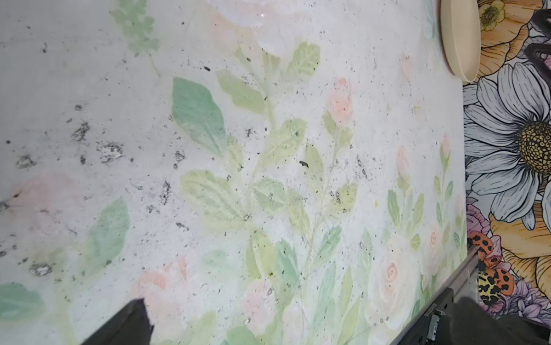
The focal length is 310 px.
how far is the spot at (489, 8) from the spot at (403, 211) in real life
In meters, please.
0.532m
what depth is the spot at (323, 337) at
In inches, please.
11.9in
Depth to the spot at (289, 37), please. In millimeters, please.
254mm
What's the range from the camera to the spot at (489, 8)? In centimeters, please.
62.0cm
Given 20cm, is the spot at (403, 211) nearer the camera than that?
nope
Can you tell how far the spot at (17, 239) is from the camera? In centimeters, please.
14.8cm
